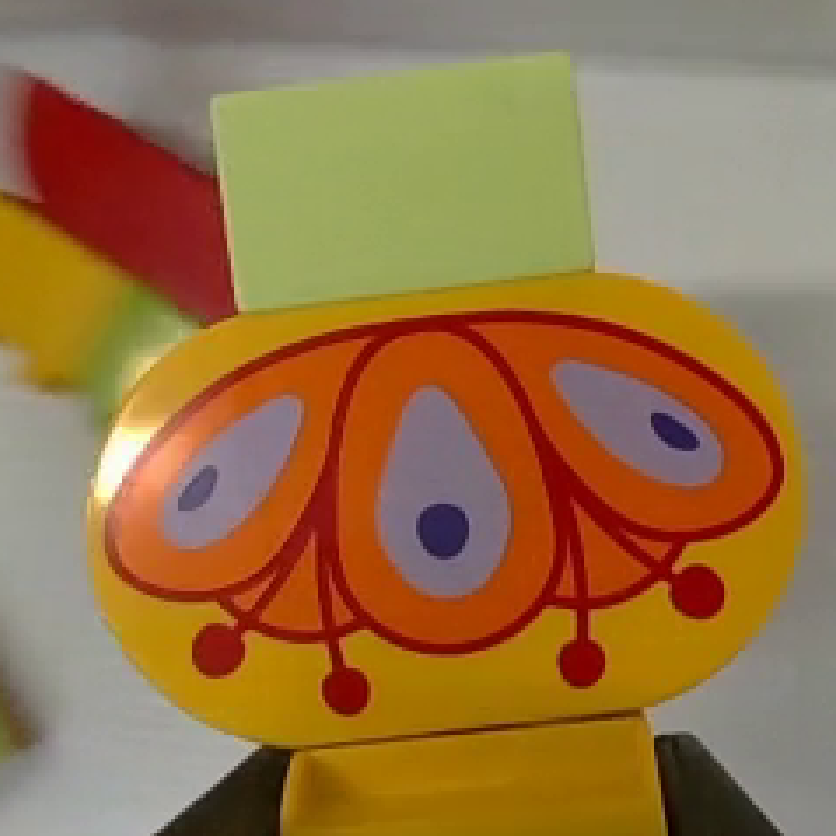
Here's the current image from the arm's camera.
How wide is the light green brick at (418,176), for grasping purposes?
2 cm
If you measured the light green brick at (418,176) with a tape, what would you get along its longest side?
3 cm
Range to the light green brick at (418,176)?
12 cm
